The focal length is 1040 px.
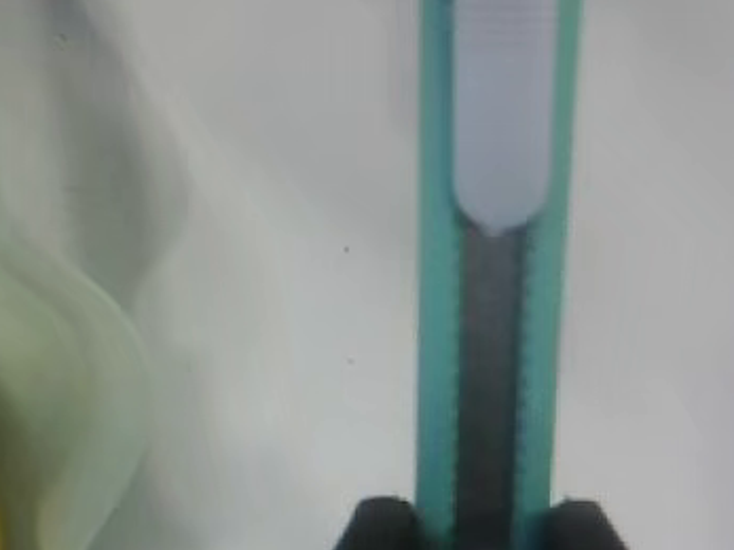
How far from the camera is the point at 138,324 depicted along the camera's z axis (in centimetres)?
26.0

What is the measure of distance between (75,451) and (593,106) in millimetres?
149

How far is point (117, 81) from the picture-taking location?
25.6 centimetres

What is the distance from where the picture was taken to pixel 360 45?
0.814 feet

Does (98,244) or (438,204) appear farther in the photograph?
(98,244)

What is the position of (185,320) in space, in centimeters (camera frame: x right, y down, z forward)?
(-4.4, 1.1, 25.8)

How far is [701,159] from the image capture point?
0.785 feet

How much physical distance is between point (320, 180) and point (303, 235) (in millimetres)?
14

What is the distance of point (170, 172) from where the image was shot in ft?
0.84

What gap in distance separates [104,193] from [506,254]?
179mm

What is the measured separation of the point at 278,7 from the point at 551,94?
16.8cm

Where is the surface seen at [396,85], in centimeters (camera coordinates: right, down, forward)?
(0.7, -4.5, 24.8)

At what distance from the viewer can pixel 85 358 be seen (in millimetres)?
261

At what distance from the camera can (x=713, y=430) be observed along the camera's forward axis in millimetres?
243

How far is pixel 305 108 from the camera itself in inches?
9.88

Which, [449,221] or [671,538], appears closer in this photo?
[449,221]

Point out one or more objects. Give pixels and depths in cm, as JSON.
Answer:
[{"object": "teal-green knife", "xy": [504, 149], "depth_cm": 9.5}]
